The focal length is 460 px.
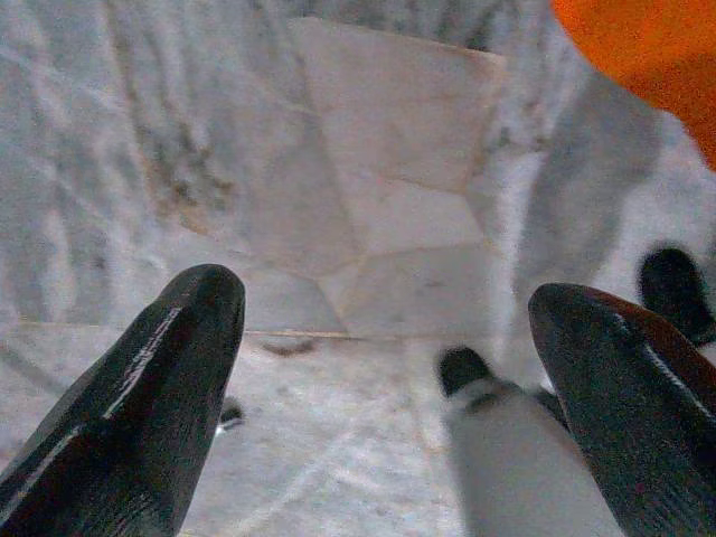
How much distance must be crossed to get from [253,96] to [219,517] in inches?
25.56

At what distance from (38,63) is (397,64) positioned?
2.164 ft

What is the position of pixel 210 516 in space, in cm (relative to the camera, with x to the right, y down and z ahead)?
(-22.6, 37.7, 68.1)

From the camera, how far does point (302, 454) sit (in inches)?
25.93

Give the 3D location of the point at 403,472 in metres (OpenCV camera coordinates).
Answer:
(0.061, 0.288, 0.631)

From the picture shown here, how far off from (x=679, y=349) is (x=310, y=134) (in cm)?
66.6

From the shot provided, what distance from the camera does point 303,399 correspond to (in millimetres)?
663

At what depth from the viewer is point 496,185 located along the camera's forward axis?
63.2cm

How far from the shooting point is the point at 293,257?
2.228 ft

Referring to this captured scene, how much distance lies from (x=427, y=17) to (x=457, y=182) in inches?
9.99

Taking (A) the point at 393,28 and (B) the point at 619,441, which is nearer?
(B) the point at 619,441

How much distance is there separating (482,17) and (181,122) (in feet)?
1.61

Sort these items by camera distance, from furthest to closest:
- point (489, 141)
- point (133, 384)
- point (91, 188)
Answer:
point (91, 188) > point (489, 141) > point (133, 384)

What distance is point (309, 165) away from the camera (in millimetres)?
684

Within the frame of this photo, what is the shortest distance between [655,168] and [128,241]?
0.79 metres

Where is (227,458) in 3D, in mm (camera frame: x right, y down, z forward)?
(-200, 288, 680)

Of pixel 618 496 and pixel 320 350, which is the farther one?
pixel 320 350

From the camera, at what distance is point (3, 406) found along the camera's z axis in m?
0.78

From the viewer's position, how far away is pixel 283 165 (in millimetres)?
692

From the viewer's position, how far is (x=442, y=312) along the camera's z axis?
0.64m

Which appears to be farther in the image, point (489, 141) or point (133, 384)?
point (489, 141)

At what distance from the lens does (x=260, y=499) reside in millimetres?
668

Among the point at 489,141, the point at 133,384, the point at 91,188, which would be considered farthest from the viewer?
the point at 91,188
